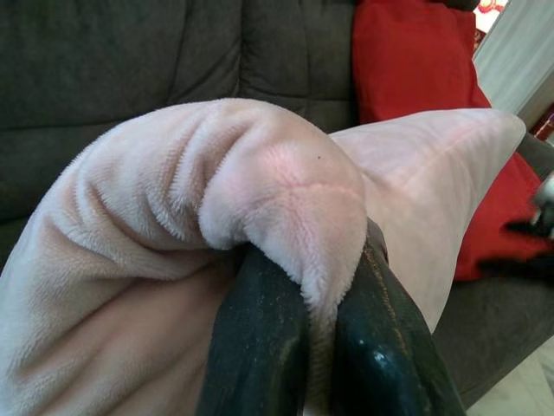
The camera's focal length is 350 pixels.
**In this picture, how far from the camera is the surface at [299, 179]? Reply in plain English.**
The surface at [299, 179] sits 6.2 cm from the camera.

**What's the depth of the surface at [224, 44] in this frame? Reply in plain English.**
The camera is separated from the surface at [224, 44] by 58.1 cm.

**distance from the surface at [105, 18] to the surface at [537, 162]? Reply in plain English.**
Going straight from the surface at [105, 18] to the surface at [537, 162] covers 94.7 cm.

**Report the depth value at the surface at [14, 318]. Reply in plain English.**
The camera is separated from the surface at [14, 318] by 7.6 cm.

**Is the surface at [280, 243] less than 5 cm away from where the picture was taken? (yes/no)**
No.

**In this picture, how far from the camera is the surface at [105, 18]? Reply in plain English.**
Looking through the camera, the surface at [105, 18] is about 45.6 cm away.

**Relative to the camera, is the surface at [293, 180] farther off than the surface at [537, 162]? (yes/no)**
No.

